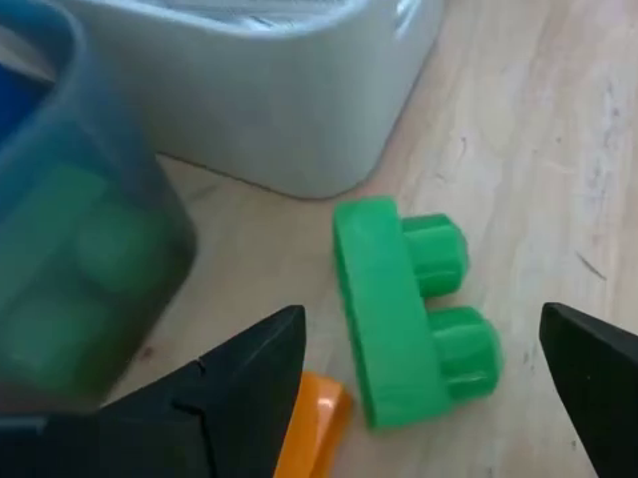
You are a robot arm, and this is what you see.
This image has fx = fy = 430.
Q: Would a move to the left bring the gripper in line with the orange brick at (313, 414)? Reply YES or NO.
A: YES
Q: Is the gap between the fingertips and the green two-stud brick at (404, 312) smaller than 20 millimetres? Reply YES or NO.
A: YES
